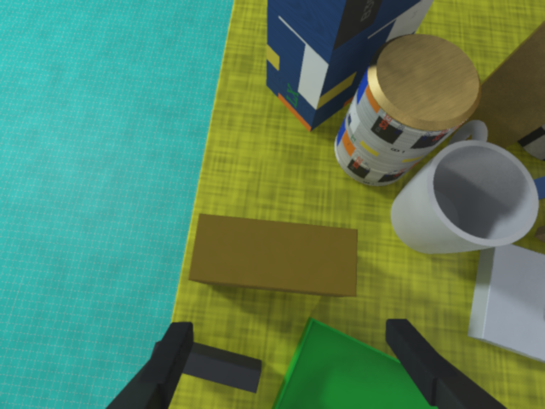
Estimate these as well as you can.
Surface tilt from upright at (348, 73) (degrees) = 0
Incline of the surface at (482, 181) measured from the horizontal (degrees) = 86
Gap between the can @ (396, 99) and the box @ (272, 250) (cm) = 6.1
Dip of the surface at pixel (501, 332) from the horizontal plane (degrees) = 0
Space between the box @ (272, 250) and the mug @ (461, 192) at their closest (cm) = 4.9
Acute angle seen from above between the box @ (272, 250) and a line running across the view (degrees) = 6
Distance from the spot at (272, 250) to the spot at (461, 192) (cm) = 18.1
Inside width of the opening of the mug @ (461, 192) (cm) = 6.7
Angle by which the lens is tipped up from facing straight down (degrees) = 17
